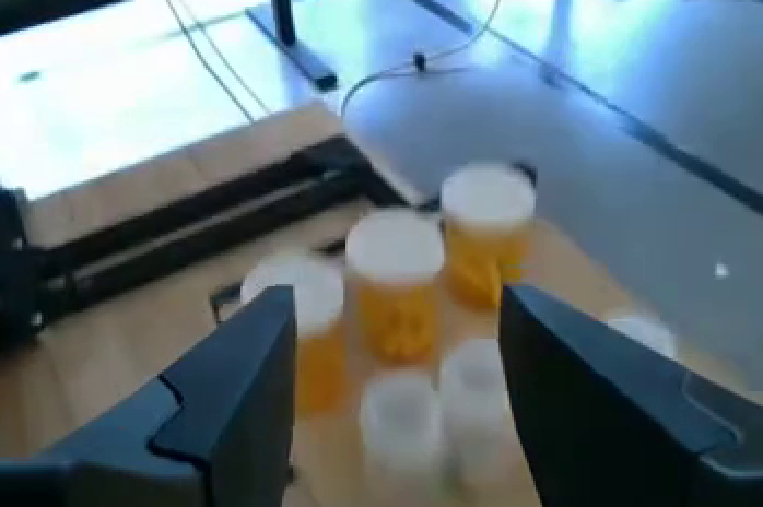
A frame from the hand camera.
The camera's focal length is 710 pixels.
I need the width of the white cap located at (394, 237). around 1.7 inches
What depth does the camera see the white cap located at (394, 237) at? around 12.9 inches
